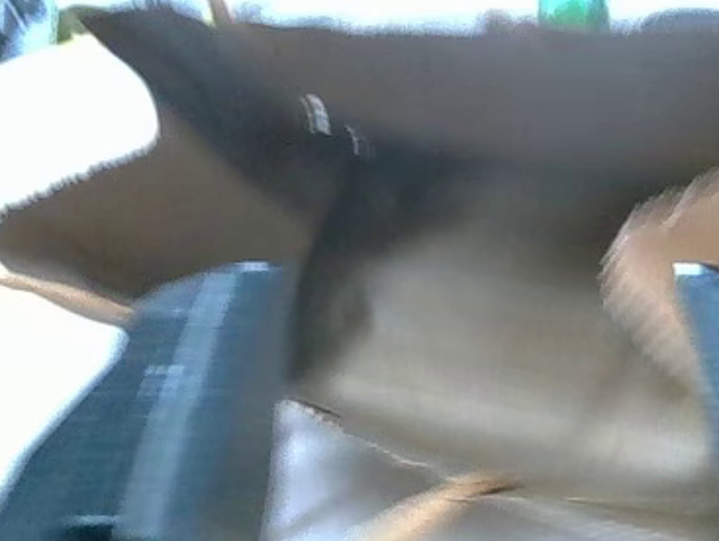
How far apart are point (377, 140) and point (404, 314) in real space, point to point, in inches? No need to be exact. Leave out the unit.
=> 2
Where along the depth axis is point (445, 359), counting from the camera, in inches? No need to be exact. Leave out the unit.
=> 9
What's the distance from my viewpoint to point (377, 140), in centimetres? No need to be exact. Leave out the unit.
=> 22
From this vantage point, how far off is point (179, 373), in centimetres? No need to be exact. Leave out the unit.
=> 7
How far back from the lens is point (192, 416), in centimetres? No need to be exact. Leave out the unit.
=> 6
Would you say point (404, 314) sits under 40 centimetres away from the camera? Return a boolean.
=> true
